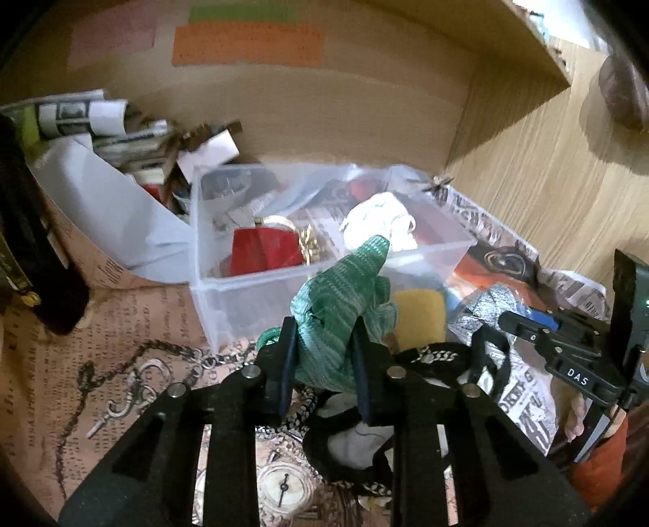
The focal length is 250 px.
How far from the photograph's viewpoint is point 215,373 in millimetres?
155

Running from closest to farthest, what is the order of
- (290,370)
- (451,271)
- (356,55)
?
1. (290,370)
2. (451,271)
3. (356,55)

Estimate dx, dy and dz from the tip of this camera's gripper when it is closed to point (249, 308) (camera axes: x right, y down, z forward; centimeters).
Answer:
(-4.6, -0.7, 1.6)

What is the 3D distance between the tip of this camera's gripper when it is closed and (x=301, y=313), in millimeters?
28

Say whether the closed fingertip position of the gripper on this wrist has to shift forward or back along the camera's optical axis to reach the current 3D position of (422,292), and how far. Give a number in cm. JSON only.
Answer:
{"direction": "forward", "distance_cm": 4.3}

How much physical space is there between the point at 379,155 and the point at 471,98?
24.5 cm

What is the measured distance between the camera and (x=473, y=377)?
115 mm

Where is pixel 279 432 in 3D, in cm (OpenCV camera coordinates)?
(-2.9, 10.9, 13.1)

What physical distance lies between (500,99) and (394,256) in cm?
41.9

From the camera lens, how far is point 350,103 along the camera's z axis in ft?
1.084

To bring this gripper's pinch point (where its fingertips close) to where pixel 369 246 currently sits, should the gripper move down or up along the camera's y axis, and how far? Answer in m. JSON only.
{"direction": "up", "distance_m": 0.043}

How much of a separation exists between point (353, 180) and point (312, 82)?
0.532 feet

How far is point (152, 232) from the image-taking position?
0.714ft

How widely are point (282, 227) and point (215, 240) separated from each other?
0.078 meters

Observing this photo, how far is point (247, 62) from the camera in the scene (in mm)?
239

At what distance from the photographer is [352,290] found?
4.49 inches

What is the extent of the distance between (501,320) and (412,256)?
10.5cm

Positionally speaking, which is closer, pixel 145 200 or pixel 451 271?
pixel 145 200

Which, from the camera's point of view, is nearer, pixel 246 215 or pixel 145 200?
pixel 145 200

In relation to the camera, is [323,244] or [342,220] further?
[342,220]

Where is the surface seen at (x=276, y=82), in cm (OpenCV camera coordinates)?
(-6.7, -24.6, 27.4)

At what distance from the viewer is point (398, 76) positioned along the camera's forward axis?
0.314 m

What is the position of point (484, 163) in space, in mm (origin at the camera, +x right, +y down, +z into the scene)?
(306, -189, 379)

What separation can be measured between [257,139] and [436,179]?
0.371m

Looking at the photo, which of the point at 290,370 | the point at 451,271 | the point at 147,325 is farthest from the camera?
the point at 451,271

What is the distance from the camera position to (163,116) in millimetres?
242

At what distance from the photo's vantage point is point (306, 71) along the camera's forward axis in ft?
0.900
